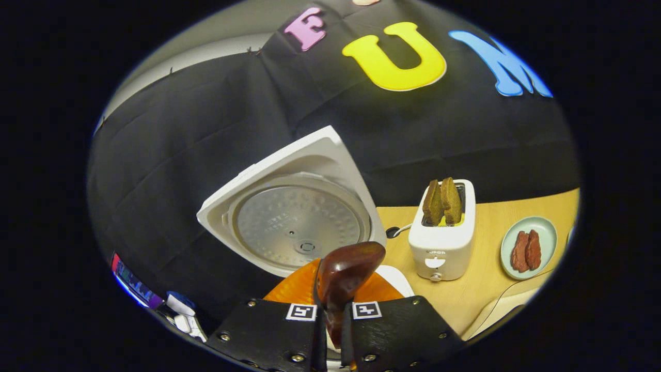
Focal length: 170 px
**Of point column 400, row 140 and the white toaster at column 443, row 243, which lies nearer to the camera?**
Should be the white toaster at column 443, row 243.

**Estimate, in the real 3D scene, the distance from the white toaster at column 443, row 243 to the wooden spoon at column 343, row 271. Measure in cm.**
Best guess: 21.4 cm.

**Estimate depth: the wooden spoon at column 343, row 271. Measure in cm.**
It's about 7.2 cm away.

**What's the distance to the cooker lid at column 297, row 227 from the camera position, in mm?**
About 191 mm from the camera.

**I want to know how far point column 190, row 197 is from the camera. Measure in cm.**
54.6 cm or so.

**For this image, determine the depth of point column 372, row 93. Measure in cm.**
Point column 372, row 93 sits about 42.4 cm away.

